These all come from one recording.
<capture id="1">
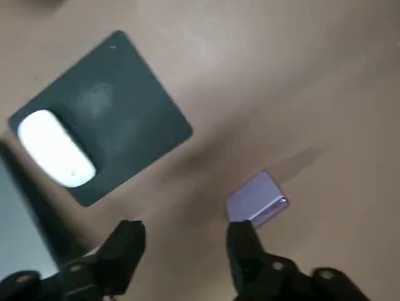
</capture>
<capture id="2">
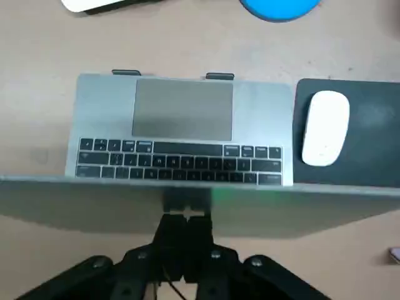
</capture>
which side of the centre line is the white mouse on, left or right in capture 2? Right
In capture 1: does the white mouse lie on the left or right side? Left
